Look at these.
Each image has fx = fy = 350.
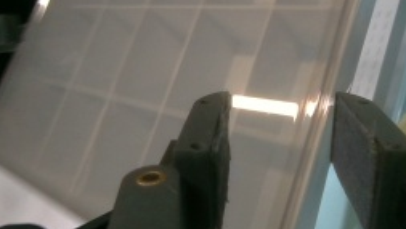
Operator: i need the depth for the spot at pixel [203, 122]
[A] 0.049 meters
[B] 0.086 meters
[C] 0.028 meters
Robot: B
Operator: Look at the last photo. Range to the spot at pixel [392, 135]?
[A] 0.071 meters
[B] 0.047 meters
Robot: A
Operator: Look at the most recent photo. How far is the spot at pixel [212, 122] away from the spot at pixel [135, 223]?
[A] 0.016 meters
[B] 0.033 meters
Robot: B
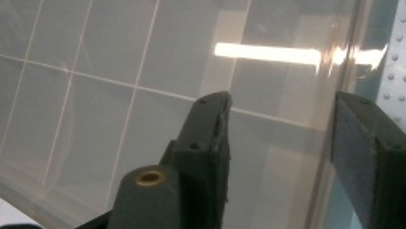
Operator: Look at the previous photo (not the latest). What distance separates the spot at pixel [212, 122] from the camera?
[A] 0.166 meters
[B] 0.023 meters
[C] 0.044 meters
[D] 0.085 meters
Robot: D
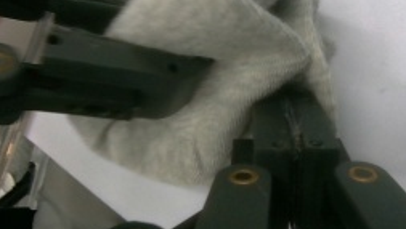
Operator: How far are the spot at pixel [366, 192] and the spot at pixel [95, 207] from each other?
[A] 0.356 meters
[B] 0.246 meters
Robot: B
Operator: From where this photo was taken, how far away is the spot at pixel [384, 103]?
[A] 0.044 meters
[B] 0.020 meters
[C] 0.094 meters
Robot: C
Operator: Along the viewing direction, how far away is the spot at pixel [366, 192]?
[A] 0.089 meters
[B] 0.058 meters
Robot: B
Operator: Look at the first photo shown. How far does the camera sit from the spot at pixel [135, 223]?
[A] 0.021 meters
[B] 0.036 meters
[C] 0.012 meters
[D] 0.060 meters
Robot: D
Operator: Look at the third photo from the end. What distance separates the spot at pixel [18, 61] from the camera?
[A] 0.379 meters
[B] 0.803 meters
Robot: A
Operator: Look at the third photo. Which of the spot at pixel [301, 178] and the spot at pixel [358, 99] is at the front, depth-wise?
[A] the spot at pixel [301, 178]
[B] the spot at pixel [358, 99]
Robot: A
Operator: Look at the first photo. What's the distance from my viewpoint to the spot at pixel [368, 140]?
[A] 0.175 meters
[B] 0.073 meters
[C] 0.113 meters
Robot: B
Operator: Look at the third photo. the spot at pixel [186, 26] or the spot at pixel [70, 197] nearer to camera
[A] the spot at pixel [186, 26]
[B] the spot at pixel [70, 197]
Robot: A
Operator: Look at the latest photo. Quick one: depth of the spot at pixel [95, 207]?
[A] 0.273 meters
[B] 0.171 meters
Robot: A
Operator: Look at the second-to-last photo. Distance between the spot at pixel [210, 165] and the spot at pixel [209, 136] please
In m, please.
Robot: 0.007 meters
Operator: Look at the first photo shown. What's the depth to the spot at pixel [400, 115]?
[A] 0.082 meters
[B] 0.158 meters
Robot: B
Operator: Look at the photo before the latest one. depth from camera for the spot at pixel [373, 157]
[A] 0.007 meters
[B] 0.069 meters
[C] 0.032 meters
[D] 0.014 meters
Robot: B
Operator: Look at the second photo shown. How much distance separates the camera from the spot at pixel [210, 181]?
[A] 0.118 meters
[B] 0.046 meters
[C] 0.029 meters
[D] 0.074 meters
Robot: D
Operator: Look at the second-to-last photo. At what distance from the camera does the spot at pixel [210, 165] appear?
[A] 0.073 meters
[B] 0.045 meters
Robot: A
